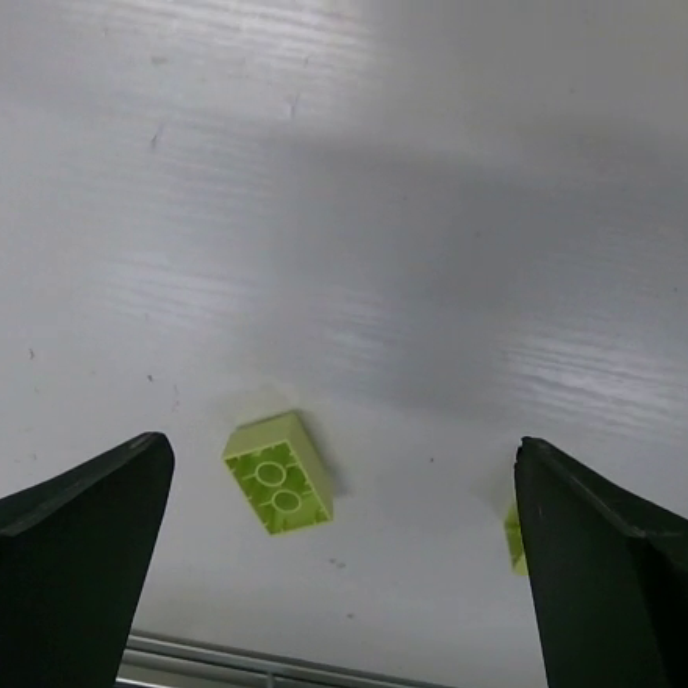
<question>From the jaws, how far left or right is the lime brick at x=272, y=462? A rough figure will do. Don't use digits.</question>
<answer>Left three centimetres</answer>
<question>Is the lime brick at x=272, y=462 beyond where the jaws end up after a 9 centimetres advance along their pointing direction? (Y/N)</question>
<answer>N</answer>
